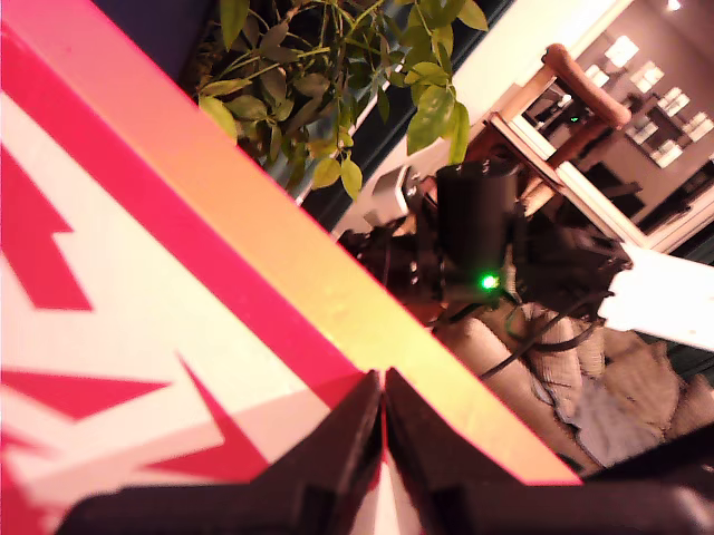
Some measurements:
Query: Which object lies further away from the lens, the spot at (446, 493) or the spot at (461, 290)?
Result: the spot at (461, 290)
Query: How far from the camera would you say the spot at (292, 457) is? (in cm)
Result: 8.8 centimetres
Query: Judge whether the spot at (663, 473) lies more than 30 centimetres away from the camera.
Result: yes
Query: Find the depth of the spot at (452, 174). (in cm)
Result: 38.8 centimetres
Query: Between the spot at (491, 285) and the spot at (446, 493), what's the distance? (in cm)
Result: 35.8 centimetres
